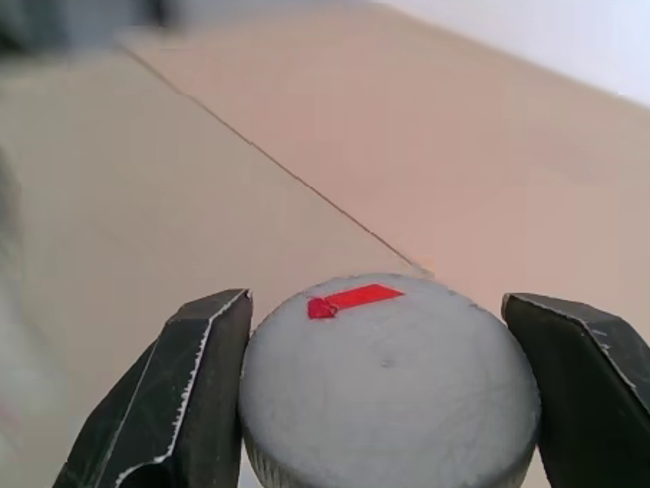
| measured depth of the lid near (386, 406) | 3 inches |
| the spot at (557, 475) camera distance | 3 inches |
| farthest of the spot at (472, 411) and the spot at (517, 56) | the spot at (517, 56) |
